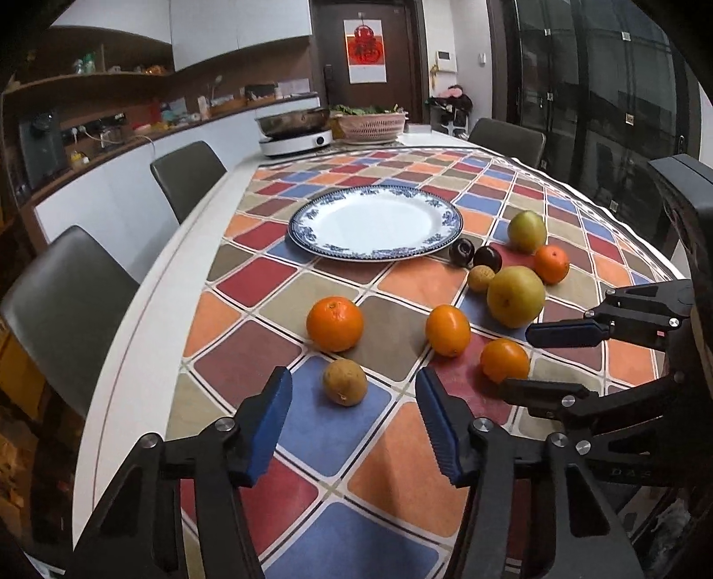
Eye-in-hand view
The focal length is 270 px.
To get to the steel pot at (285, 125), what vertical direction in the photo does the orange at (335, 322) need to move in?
up
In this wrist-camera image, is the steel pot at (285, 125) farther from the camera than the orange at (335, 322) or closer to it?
farther
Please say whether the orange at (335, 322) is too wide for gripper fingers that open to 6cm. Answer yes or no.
no
